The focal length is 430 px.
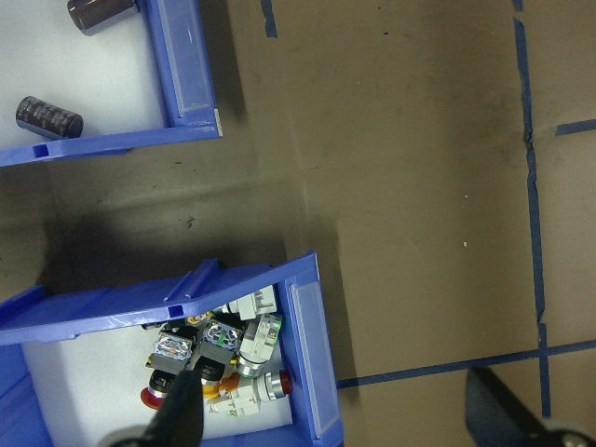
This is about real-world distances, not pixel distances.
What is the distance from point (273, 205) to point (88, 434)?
314mm

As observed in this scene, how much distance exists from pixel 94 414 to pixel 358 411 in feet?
0.935

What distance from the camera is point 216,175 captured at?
43.9 cm

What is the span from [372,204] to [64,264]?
0.329m

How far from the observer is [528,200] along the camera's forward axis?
0.445 m

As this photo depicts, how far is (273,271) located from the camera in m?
0.358

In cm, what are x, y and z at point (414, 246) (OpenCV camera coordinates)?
(11.9, 2.5, 45.3)

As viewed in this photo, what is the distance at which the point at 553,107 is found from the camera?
42.9 centimetres

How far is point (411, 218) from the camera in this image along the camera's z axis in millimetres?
448

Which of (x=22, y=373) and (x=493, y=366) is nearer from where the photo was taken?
(x=22, y=373)

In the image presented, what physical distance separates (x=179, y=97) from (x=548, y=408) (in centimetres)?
51.3

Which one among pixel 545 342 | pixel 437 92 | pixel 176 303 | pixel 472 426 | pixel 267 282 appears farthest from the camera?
pixel 545 342

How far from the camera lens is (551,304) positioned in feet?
1.530

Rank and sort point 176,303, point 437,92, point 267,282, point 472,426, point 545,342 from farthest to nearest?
1. point 545,342
2. point 437,92
3. point 267,282
4. point 176,303
5. point 472,426

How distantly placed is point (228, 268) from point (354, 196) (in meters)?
0.151

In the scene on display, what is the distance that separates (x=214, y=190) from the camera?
0.441 meters

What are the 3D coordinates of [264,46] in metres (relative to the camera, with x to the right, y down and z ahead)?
(-0.036, -0.171, 0.416)

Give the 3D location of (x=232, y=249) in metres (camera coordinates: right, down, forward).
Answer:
(-0.073, 0.028, 0.453)

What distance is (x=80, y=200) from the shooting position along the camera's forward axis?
1.451 ft

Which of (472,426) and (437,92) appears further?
(437,92)

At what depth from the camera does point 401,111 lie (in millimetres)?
428

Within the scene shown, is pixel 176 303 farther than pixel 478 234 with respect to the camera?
No

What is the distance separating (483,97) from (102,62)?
36.7 centimetres
